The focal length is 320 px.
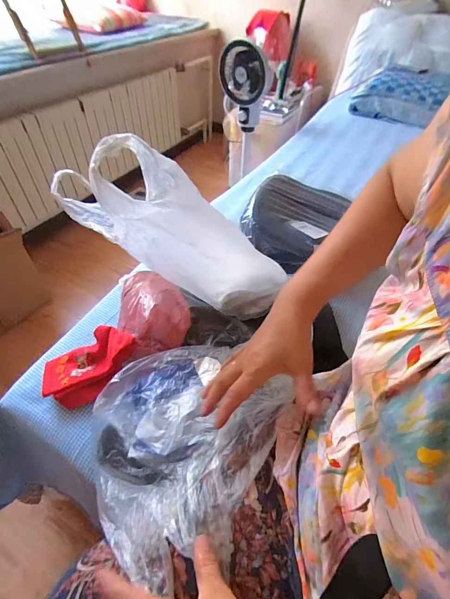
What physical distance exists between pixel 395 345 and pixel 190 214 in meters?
0.313

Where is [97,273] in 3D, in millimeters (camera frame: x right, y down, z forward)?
(-610, -123, 1531)

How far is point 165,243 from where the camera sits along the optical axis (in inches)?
17.19

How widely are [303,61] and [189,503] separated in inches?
89.79

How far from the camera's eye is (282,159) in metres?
1.134

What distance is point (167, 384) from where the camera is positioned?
46.3 cm

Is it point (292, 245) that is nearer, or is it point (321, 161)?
point (292, 245)

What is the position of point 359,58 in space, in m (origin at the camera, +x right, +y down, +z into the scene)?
(0.692, -1.244, 1.646)

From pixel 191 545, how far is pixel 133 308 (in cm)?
35.3

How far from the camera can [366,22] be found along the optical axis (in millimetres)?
1588

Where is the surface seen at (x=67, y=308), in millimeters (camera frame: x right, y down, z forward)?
(-705, 40, 1426)

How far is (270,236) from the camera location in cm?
64.9

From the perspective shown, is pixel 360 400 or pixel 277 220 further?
pixel 277 220

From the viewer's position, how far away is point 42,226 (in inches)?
58.45

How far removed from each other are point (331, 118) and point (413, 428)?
61.65 inches

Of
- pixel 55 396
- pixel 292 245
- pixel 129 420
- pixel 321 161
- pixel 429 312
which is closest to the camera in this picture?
pixel 429 312

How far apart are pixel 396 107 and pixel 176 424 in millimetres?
1560

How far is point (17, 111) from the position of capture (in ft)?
4.419

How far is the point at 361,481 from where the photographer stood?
0.855 feet

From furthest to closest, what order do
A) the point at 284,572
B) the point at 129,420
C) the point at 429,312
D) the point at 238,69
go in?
the point at 238,69 → the point at 129,420 → the point at 284,572 → the point at 429,312

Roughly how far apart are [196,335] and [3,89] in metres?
1.382

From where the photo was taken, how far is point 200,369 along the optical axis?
1.582 feet

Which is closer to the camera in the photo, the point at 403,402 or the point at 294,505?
the point at 403,402
